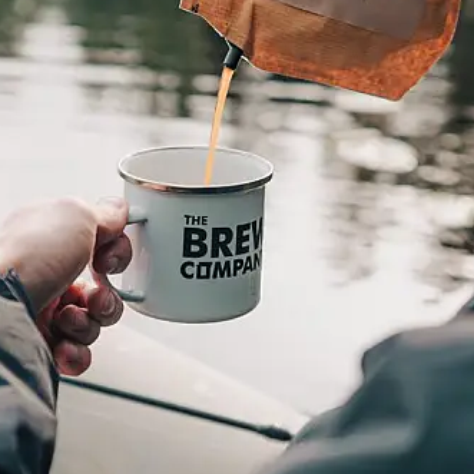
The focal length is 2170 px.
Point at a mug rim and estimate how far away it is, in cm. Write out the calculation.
Pixel: (196, 186)
Endpoints: (116, 169), (272, 175)
Size in the image = √((272 - 116)² + (175 - 169)²) = 156 px
Real size ≈ 8.3 cm
Distance = focal length · real size / size in the image = 2170 · 8.3 / 156 = 115.5 cm
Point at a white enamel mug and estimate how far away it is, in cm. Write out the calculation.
Pixel: (194, 234)
Endpoints: (191, 322), (198, 146)
Size in the image = √((198 - 191)² + (322 - 146)²) = 176 px
Real size ≈ 9.3 cm
Distance = focal length · real size / size in the image = 2170 · 9.3 / 176 = 114.7 cm
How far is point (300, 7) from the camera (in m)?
1.145
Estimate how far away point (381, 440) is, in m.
0.719
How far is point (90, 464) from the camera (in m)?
1.529
